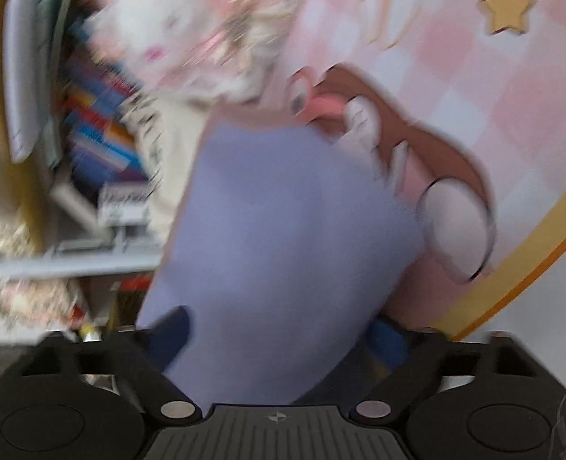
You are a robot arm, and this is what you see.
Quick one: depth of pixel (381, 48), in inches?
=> 6.3
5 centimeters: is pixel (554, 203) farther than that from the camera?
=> yes
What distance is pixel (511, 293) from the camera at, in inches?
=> 4.2
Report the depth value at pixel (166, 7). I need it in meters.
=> 0.202
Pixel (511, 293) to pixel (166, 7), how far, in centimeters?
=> 28.0
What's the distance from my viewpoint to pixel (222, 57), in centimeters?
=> 26.0
